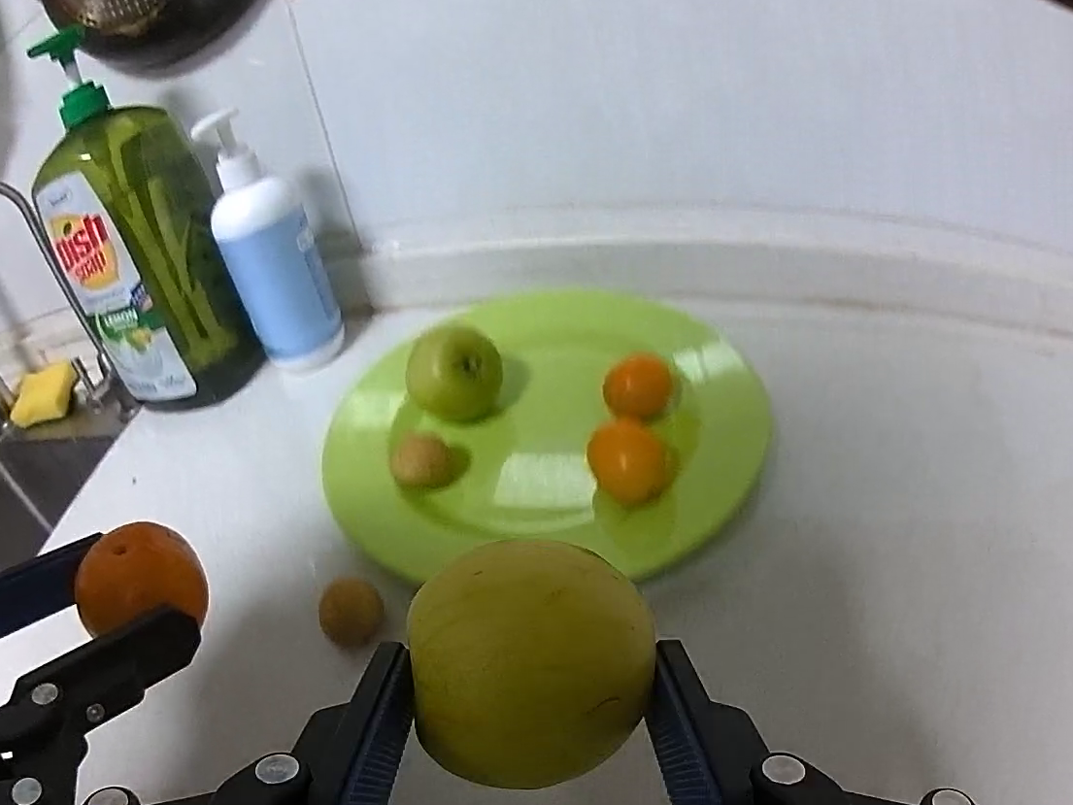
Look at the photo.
<question>Would shifting the large orange at (139, 568) to the right, in the camera's view, reduce its clearance from the green apple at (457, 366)?</question>
<answer>yes</answer>
<question>Which side of the green apple needs a block so the large orange at (139, 568) can't slide sideways into it, right or left, from the camera's view?</question>
<answer>left</answer>
<question>If fog creeps into the image from the top edge, which of the green apple or the big yellow-green round fruit at (532, 642) is swallowed first?</question>
<answer>the green apple</answer>
<question>A helper must lay a rope straight from the camera to one object. Which requires the longest rope, the large orange at (139, 568) or the green apple?</question>
<answer>the green apple</answer>
